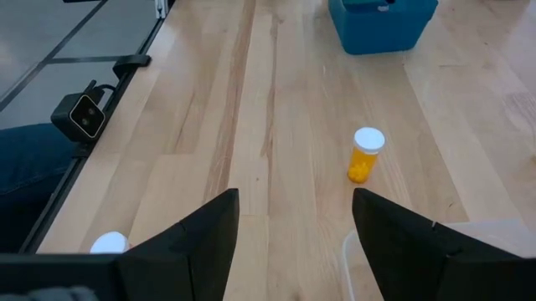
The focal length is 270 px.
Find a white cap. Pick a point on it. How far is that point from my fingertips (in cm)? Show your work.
Where the fingertips would meet: pixel (295, 198), depth ≈ 10.9 cm
White cap: pixel (369, 139), depth ≈ 24.0 cm
Ahead = object depth − fingertip depth = 24.0 − 10.9 = 13.1 cm
Right of the fingertips ≈ 7.8 cm
Down from the fingertips ≈ -3.0 cm
Total distance = √(ahead² + right² + down²) = √(13.1² + 7.8² + (-3.0)²) = 15.5 cm
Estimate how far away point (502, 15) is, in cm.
45.0
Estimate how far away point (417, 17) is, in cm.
37.0
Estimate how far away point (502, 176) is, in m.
0.273
